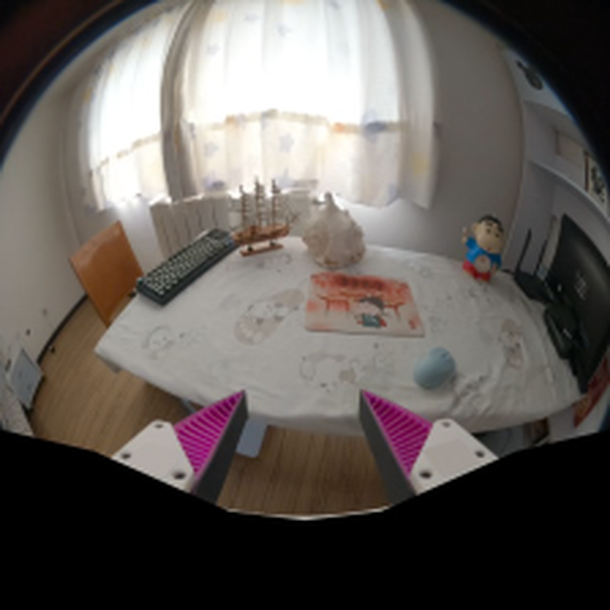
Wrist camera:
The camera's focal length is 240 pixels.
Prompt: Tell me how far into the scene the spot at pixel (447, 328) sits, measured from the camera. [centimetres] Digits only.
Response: 48.0

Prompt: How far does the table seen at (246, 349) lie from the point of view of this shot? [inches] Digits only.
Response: 17.0

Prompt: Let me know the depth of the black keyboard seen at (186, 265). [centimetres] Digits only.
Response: 58.5

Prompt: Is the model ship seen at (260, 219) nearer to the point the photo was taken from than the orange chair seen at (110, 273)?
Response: yes

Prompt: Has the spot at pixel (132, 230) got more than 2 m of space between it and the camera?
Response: no

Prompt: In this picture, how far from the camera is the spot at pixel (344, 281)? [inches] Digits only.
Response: 23.7

